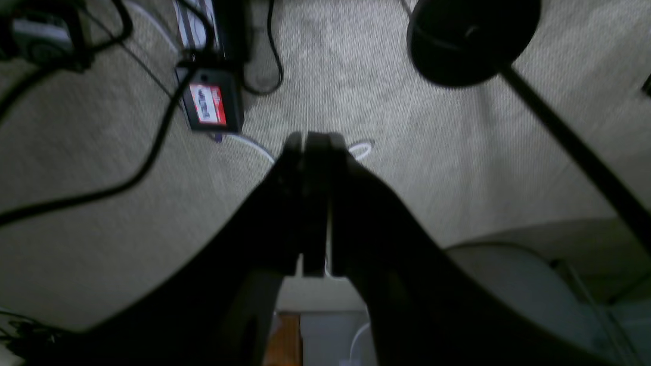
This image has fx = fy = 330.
Check: point (487,173) nearer than 12 inches to camera?
Answer: no
Between point (269,51) and point (439,183), which is nearer the lens? Tell me briefly.
Answer: The closer one is point (269,51).
For this image, determine the depth of point (567,4). Tell me briefly.
Answer: The depth is 18.9 inches.
In terms of depth, which comes first from the camera: point (72,146) or point (148,61)? Tell me briefly.
Answer: That would be point (148,61).
